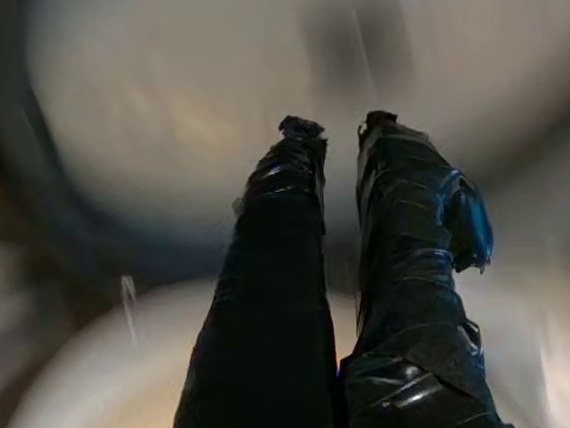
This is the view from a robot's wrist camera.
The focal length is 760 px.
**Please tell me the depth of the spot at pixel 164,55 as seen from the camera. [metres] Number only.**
0.259

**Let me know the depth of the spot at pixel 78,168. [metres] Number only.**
0.285

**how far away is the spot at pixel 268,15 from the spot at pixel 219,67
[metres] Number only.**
0.025

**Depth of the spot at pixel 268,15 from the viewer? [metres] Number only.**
0.251

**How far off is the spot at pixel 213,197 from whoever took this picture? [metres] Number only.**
0.313

